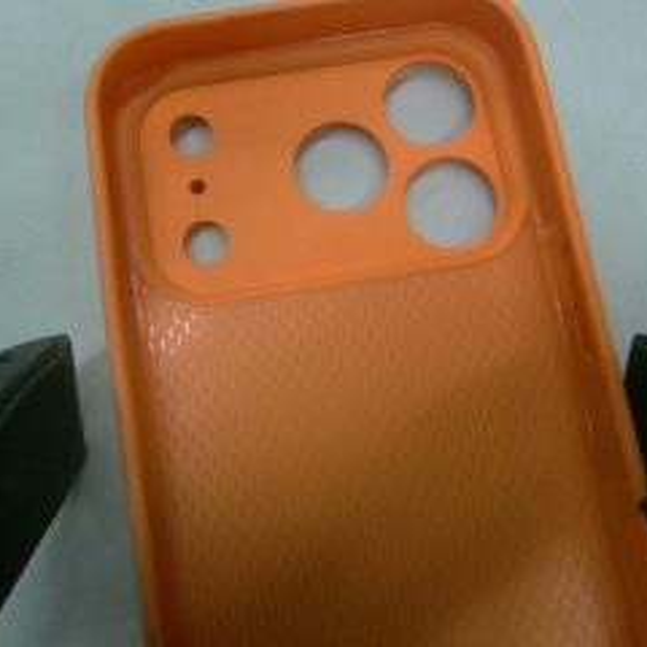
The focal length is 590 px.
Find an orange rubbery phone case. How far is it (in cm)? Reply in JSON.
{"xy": [386, 478], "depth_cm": 9.4}
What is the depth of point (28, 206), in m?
0.105
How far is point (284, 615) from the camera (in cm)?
9.0
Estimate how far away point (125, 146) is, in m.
0.103
